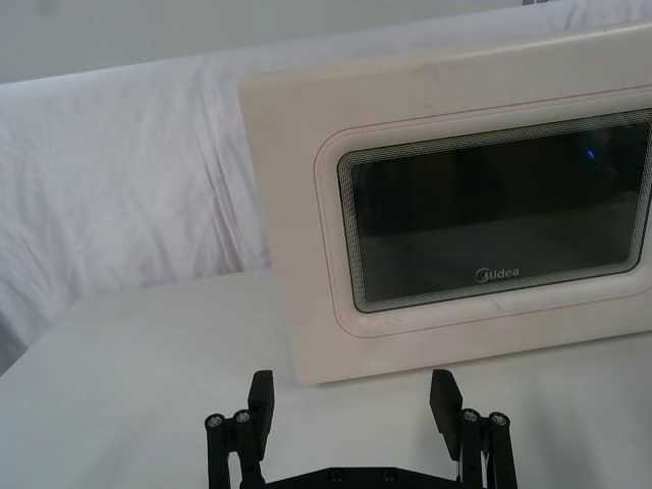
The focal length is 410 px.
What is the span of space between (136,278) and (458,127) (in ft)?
1.883

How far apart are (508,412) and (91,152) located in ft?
2.003

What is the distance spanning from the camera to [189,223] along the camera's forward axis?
628 millimetres

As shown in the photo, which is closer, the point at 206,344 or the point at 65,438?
the point at 65,438

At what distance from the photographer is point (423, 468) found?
10.60 inches

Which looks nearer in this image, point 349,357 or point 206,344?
point 349,357

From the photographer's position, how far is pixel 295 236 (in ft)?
0.906

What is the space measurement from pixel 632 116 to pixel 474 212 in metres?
0.118

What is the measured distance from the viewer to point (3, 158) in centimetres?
57.0

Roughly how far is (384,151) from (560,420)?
22.7 centimetres

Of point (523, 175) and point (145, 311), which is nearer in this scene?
point (523, 175)

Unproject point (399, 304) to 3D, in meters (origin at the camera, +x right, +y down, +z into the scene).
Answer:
(0.055, 0.045, 0.314)

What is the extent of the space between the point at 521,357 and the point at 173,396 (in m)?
0.312

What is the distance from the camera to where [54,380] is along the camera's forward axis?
413 mm

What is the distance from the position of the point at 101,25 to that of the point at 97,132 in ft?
1.069

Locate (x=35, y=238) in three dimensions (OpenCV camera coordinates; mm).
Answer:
(-453, -10, 616)

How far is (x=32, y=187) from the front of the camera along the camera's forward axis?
58.8cm

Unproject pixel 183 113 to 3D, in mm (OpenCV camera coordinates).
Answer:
(-205, -187, 568)

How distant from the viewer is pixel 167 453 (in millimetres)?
312

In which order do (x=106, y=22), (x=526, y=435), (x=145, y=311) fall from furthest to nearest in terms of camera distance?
(x=106, y=22), (x=145, y=311), (x=526, y=435)

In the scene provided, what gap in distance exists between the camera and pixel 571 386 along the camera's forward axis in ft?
1.017

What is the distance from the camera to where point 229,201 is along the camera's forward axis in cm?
61.9

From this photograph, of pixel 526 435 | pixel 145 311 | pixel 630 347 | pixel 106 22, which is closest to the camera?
pixel 526 435
